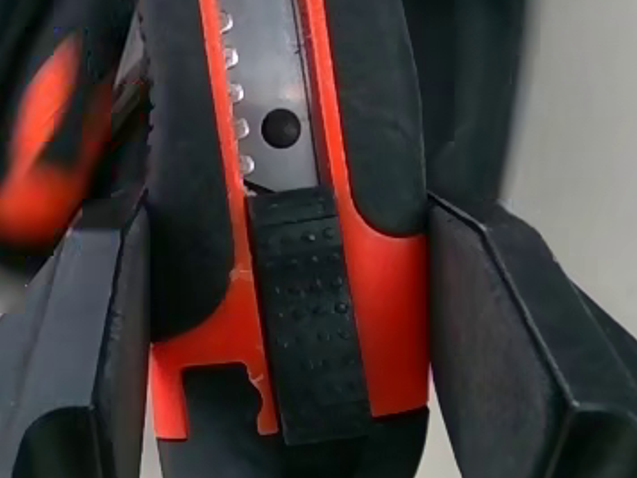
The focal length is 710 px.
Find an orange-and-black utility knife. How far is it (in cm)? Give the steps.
Location: (287, 204)
Edges: (149, 159), (421, 142)
Apparent span = √((421 − 149)² + (159 − 142)²) = 273 px
Actual span ≈ 3.8 cm
Depth = focal length × actual span ÷ apparent span = 710 × 3.8 ÷ 273 = 9.9 cm
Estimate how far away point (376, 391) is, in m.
0.095
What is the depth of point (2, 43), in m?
0.188
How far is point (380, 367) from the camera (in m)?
0.095
